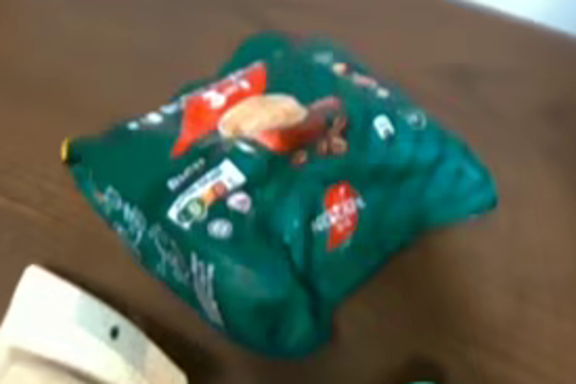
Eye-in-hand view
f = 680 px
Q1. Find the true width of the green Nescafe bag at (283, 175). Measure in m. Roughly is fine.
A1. About 0.19 metres.

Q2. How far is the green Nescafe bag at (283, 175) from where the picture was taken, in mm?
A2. About 401 millimetres.

